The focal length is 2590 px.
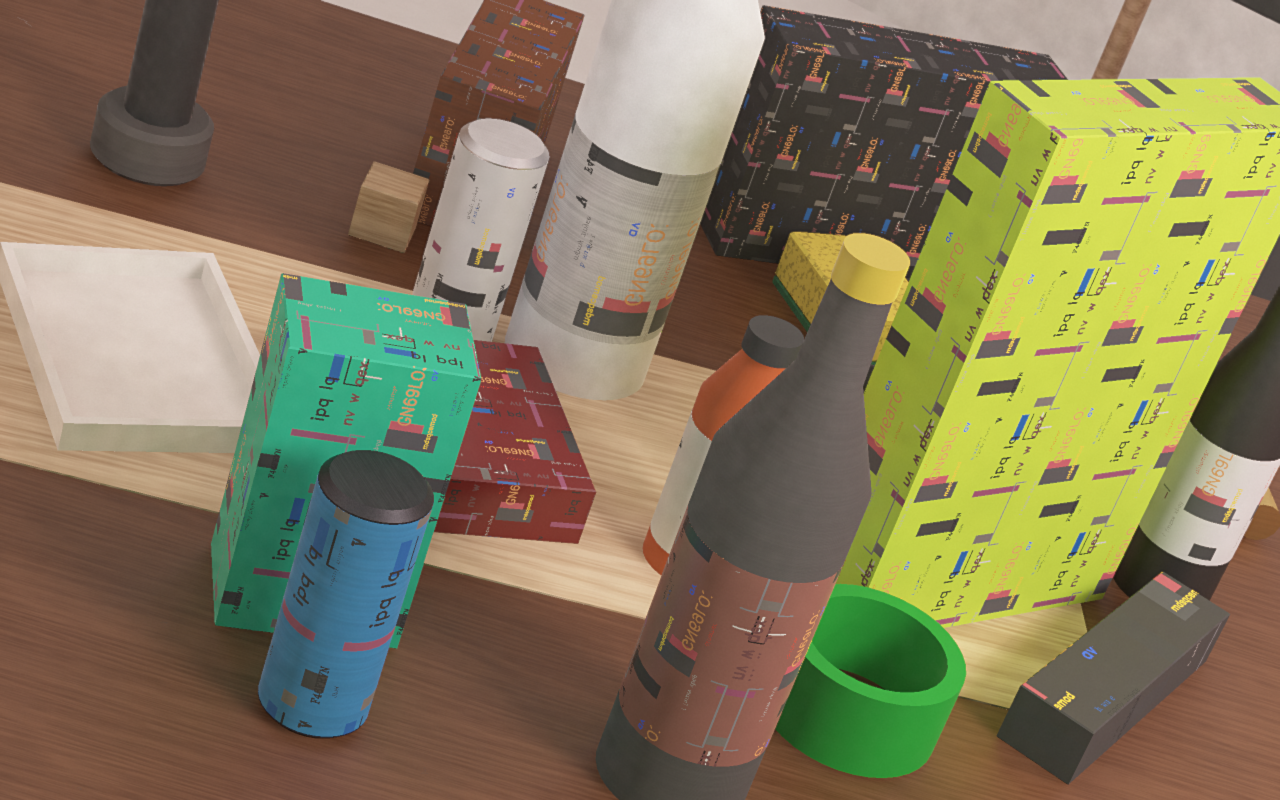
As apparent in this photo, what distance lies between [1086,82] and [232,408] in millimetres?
485

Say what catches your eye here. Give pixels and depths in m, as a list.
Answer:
- box [1112,677]: 1.378 m
- can [482,219]: 1.472 m

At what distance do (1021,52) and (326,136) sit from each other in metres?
0.47

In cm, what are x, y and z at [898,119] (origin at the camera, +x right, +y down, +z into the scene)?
(17.0, -18.4, 170.3)

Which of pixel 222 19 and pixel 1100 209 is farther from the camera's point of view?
pixel 222 19

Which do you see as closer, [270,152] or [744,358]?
[744,358]

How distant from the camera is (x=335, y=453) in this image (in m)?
1.21

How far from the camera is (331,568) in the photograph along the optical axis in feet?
3.78

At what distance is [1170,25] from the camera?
13.734ft

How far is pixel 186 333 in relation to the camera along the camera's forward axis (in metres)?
1.45

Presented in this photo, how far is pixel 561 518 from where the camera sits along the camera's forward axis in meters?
1.38

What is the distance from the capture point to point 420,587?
1326mm

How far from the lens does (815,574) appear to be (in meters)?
1.16

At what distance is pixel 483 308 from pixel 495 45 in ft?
0.75

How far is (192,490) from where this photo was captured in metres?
1.34

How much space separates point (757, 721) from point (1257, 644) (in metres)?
0.44

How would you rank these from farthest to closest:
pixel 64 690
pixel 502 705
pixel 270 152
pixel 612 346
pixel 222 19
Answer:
pixel 222 19 → pixel 270 152 → pixel 612 346 → pixel 502 705 → pixel 64 690

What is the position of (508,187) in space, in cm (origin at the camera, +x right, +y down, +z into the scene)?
(-7.4, -12.0, 146.3)
